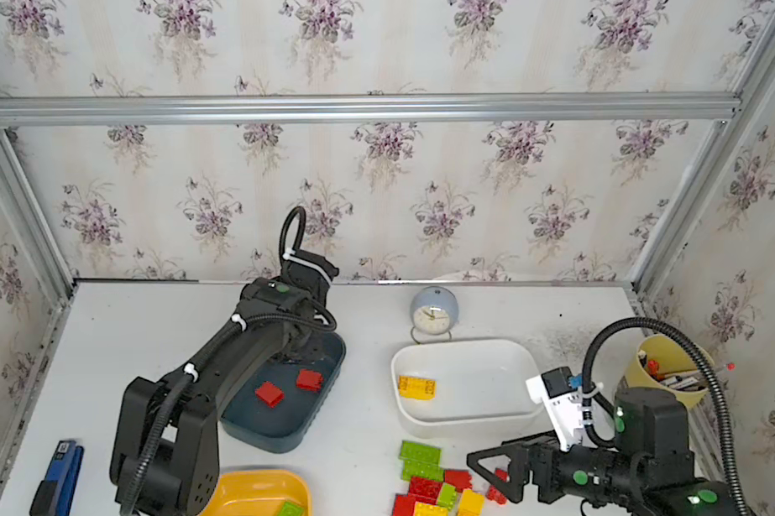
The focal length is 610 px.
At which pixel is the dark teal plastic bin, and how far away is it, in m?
(282, 406), 1.052 m
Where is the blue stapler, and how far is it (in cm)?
(50, 508), 89.2 cm
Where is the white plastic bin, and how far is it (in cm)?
(455, 388), 109.0 cm
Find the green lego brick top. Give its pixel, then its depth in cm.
(416, 460), 98.0 cm
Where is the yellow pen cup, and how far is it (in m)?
(662, 360), 0.960 m
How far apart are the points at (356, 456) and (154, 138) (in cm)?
65.3
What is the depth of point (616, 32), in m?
0.94
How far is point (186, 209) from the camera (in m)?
1.18
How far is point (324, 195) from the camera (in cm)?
115.9
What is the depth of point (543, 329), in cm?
118.3
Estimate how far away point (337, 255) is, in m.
1.25
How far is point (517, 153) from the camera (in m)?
1.10
